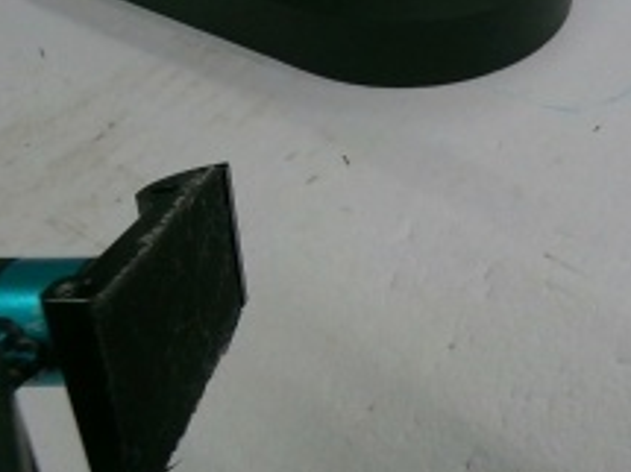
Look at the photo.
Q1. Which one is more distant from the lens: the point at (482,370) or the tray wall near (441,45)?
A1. The tray wall near (441,45).

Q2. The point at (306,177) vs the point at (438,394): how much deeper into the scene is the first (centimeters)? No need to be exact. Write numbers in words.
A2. Six centimetres.

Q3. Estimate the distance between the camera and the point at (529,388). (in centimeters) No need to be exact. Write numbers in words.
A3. Sixteen centimetres.

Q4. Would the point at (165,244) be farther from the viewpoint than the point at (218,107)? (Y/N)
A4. N.

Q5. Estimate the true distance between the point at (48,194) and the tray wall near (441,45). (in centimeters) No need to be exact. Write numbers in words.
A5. Fifteen centimetres.

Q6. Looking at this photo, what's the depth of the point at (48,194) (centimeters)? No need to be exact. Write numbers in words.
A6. Twenty-three centimetres.

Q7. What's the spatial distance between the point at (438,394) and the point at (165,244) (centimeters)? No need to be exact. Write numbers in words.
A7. Ten centimetres.

